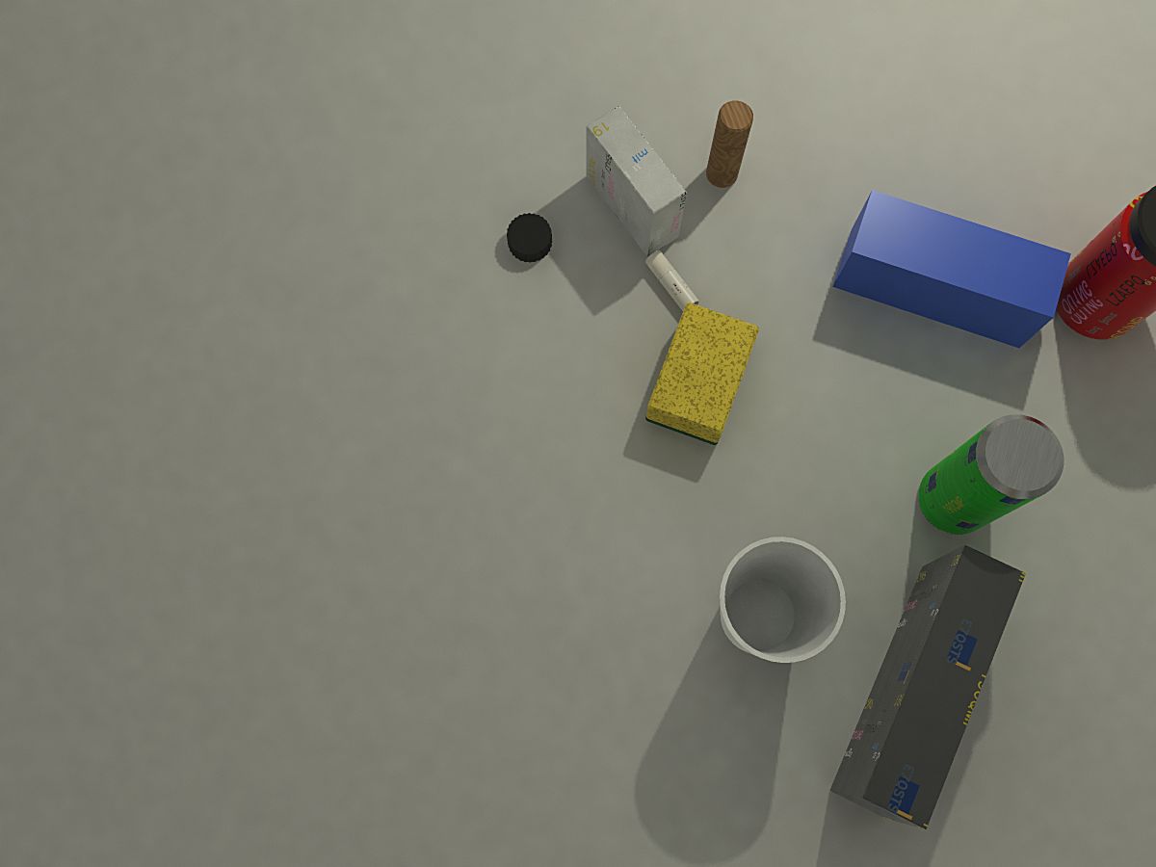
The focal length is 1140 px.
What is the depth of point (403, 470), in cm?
82.7
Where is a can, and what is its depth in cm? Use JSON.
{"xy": [991, 475], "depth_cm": 68.7}
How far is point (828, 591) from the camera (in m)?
0.72
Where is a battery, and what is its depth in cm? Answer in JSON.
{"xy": [670, 279], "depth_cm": 84.9}
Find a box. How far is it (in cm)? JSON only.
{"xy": [928, 686], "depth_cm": 69.2}
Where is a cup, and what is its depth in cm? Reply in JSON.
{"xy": [781, 600], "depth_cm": 79.7}
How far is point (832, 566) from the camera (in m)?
0.71
